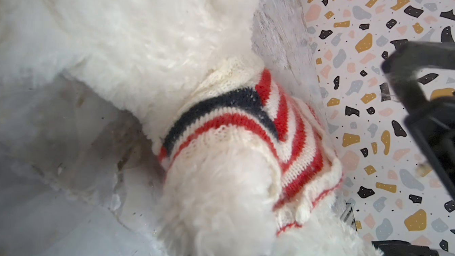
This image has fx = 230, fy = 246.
the striped sweater at (255, 109) from gripper fingertips ... 5 cm
